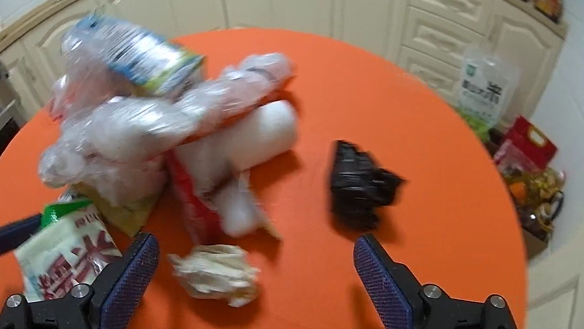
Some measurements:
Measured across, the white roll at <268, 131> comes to 0.031 m.
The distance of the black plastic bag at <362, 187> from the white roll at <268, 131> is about 0.063 m.
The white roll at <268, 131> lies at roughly 0.153 m from the camera.
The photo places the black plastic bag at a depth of 0.126 m.
